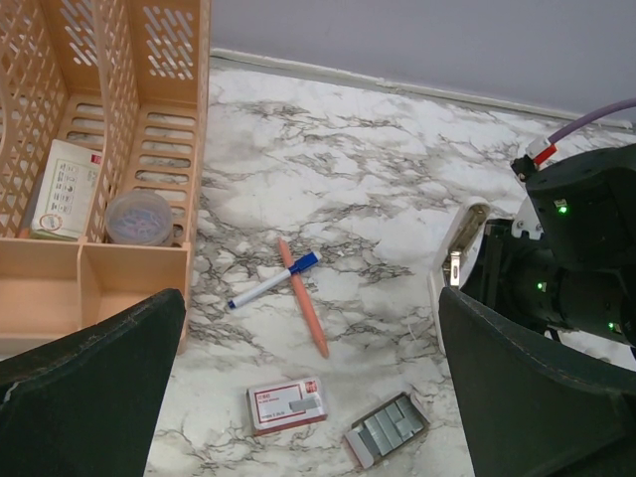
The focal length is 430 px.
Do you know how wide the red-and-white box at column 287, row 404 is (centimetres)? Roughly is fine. Somewhere near 4 cm.
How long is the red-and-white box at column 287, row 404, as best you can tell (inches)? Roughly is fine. 3 in or so.
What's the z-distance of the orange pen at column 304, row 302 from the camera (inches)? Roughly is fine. It's roughly 18 in from the lens.
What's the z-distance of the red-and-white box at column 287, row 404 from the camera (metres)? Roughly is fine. It's roughly 0.39 m from the lens.
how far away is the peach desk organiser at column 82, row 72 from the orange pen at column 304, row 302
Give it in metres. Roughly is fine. approx 0.37 m
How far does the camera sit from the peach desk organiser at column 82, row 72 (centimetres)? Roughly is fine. About 49 cm from the camera.
